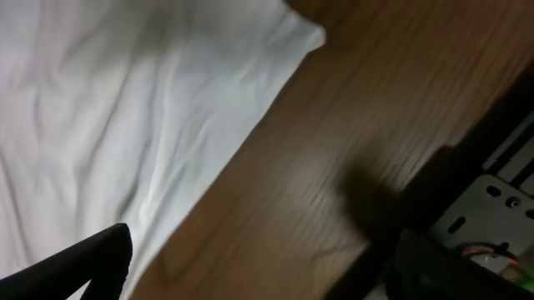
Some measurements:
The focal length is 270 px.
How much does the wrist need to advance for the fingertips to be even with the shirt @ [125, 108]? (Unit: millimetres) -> Approx. 151 mm.
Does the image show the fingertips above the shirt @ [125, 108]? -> No.
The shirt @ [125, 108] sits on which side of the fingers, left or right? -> The shirt @ [125, 108]? left.
